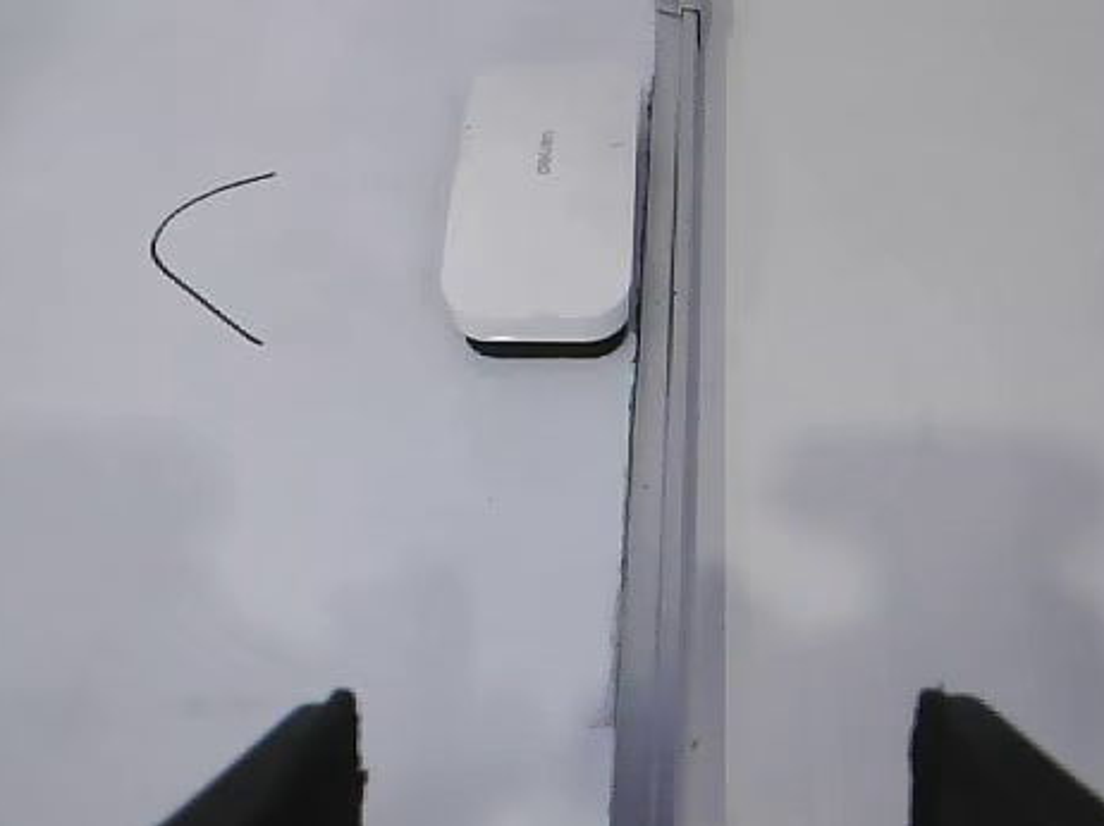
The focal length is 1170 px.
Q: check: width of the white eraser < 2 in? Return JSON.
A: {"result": false}
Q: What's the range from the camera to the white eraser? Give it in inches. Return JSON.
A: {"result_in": 15.6}
